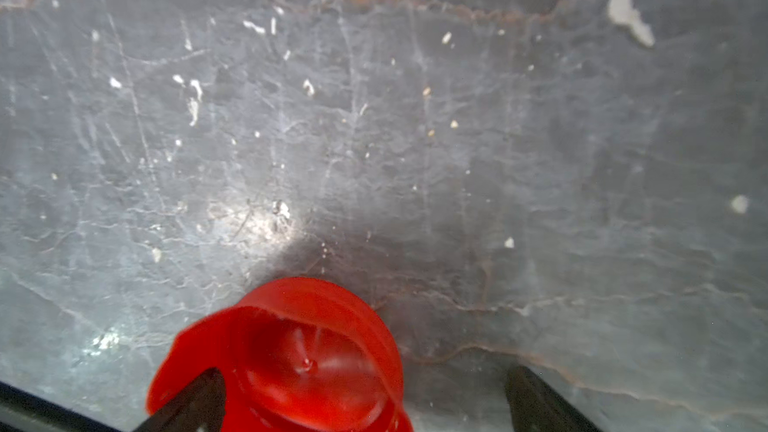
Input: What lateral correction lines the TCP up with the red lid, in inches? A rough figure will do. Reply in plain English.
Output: It's 1 inch left.
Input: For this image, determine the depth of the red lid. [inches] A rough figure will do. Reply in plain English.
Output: The depth is 4 inches.
